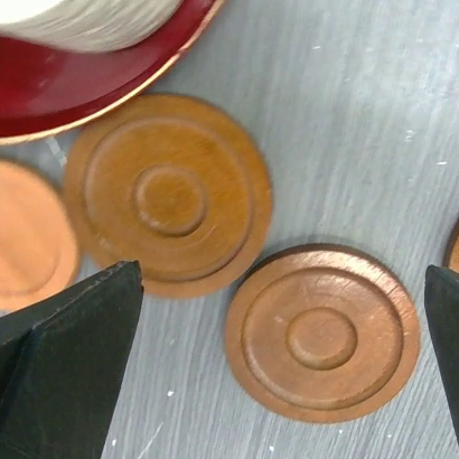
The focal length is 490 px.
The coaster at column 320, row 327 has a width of 10.8 cm.
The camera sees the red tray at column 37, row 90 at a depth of 24.3 cm.
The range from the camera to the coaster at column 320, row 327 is 27.1 cm.
